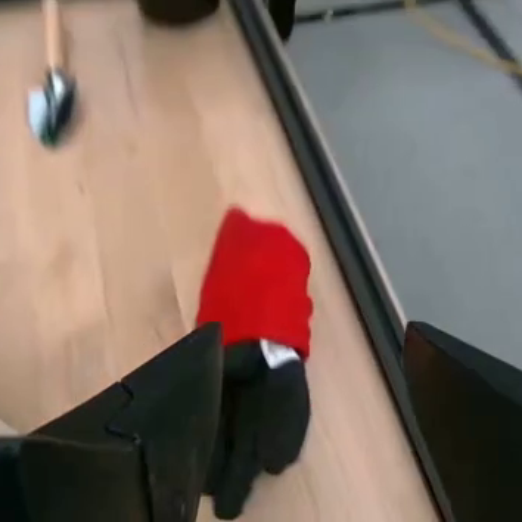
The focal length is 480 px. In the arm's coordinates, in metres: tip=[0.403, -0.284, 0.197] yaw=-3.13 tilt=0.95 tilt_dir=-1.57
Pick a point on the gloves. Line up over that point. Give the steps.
Gloves: at (258, 323)
Spot straight below the gripper: (281, 467)
Gap right in the image ≈ -0.011 m
Gap up in the image ≈ 0.066 m
Image right, in the arm's axes = (cos(yaw), sin(yaw)) = (cos(-3.13), sin(-3.13)) = (-1.000, -0.012)
Image up, in the arm's axes = (-sin(yaw), cos(yaw)) = (0.012, -1.000)
Move = gap right · image right + gap up · image up = -0.011 · (-1.000, -0.012) + 0.066 · (0.012, -1.000) = (0.012, -0.066) m
New position = tip + move = (0.403, -0.284) + (0.012, -0.066) = (0.415, -0.350) m
Length of the move = √(0.012² + (-0.066)²) = 0.067 m
Already lined up (within 0.02 m)? 0.067 ≥ 0.02, so no
